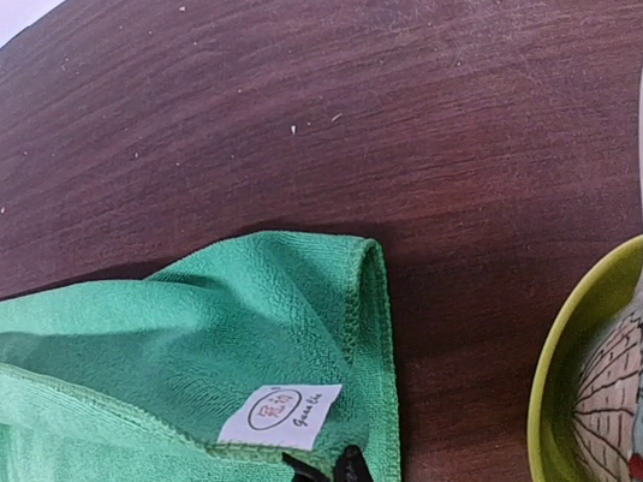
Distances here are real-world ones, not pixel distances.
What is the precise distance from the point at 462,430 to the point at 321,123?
0.526 ft

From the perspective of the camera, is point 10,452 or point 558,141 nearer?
point 558,141

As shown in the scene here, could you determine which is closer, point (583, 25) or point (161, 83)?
point (583, 25)

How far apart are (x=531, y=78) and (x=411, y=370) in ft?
0.516

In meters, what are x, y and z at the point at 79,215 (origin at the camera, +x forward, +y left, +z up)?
(0.237, 0.160, 0.017)

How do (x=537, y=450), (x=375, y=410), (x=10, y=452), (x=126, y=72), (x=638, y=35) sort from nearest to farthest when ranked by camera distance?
(x=537, y=450), (x=375, y=410), (x=638, y=35), (x=10, y=452), (x=126, y=72)

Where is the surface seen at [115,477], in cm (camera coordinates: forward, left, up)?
(17.7, 11.2, -12.8)

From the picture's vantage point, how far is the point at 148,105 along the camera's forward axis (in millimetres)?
249

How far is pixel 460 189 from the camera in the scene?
17.5 cm

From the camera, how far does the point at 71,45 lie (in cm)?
31.8

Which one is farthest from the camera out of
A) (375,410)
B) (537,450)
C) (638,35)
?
(638,35)

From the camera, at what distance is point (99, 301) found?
20.1cm

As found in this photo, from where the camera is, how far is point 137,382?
0.161 metres

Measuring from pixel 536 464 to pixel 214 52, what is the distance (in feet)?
0.910

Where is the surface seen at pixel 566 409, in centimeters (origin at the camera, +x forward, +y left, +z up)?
(11.0, -8.1, -5.5)

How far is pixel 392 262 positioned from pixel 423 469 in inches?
3.52

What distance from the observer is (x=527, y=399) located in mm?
142

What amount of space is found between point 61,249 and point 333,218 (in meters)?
0.185

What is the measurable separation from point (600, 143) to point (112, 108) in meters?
0.308

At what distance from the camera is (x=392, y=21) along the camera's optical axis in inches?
8.47

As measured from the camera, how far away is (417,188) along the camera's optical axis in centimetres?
18.1

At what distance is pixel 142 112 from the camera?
9.77 inches

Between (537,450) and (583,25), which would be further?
(583,25)
